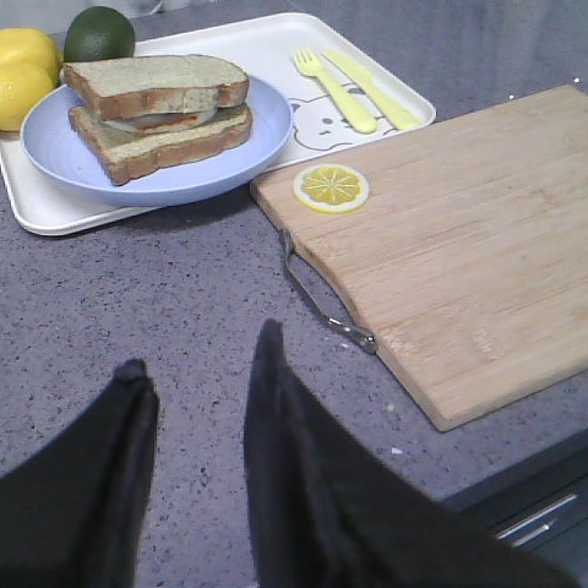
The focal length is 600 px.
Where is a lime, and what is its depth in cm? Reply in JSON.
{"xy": [101, 33], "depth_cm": 57.2}
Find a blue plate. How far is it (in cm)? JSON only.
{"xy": [54, 147], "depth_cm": 51.2}
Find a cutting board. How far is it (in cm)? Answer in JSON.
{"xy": [468, 262], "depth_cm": 40.0}
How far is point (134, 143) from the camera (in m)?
0.478
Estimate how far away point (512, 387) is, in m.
0.332
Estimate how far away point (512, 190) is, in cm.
45.3
